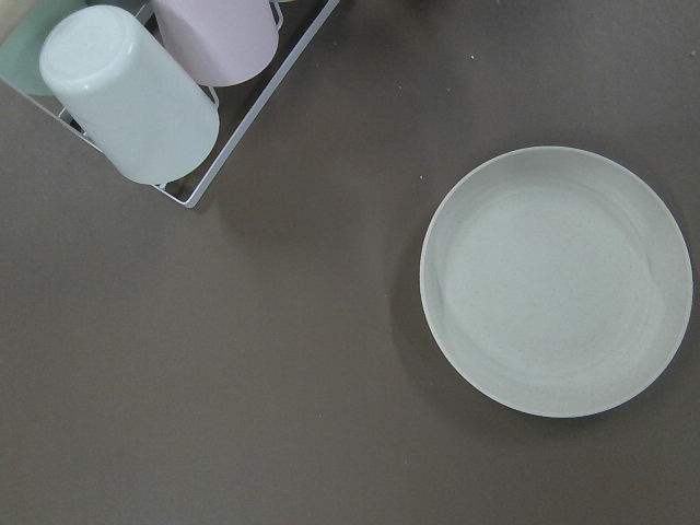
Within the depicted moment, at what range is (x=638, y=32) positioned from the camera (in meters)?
0.417

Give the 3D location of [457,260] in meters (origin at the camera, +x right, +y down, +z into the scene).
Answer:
(0.084, -0.004, 0.397)

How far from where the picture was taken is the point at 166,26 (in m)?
0.298

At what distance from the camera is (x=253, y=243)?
15.92 inches

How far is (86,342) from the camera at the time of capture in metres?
0.398

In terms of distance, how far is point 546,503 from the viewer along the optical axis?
37.5cm

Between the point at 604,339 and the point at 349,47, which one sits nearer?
the point at 604,339

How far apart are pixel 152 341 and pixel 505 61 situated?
36.2cm

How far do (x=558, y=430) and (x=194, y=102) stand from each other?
1.123 feet

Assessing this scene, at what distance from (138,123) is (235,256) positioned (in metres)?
0.145

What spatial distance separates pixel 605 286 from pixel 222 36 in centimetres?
32.4

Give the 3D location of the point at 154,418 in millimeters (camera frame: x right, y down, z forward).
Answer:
(-150, 117, 390)

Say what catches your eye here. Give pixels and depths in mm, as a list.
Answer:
- plate (558, 279): 393 mm

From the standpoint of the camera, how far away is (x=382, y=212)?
1.331 feet

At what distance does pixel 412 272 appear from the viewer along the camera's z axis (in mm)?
399

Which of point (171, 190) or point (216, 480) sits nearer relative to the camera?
point (216, 480)

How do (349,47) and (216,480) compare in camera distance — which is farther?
(349,47)

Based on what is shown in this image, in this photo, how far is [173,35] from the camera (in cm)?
30.1
